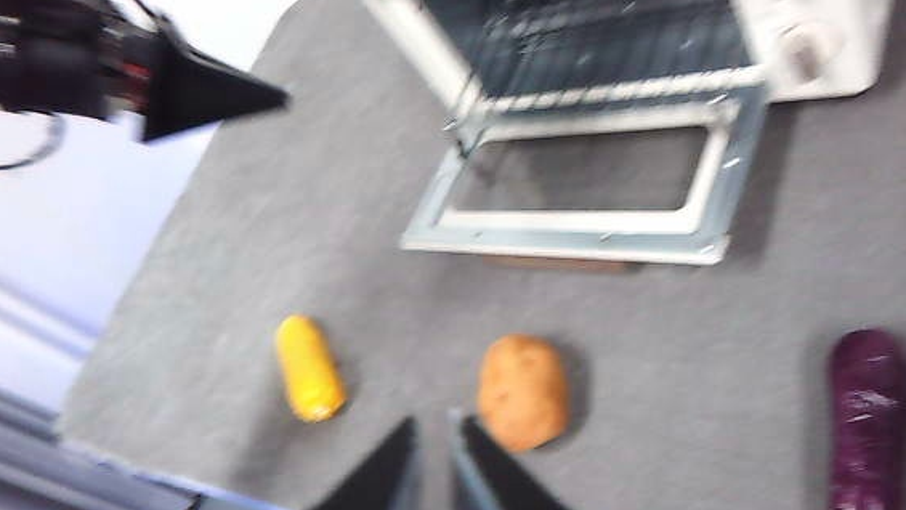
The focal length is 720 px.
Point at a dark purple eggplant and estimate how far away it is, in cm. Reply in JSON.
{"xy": [863, 446], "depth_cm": 38.5}
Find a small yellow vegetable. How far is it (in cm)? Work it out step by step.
Location: (308, 368)
Endpoints: (282, 376), (334, 359)
Size in the image = sqrt((334 - 282)**2 + (376 - 359)**2) = 55 px
Real size ~ 5.0 cm
Depth = focal length * real size / size in the image = 720 * 5.0 / 55 = 65.5 cm
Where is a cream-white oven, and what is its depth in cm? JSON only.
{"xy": [648, 7], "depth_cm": 63.7}
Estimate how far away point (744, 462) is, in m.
0.45
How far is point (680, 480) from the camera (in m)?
0.47
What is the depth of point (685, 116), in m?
0.57
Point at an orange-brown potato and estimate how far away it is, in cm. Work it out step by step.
Location: (523, 392)
Endpoints: (523, 334), (523, 453)
Size in the image = 453 - 334 = 119 px
Real size ~ 8.7 cm
Depth = focal length * real size / size in the image = 720 * 8.7 / 119 = 52.6 cm
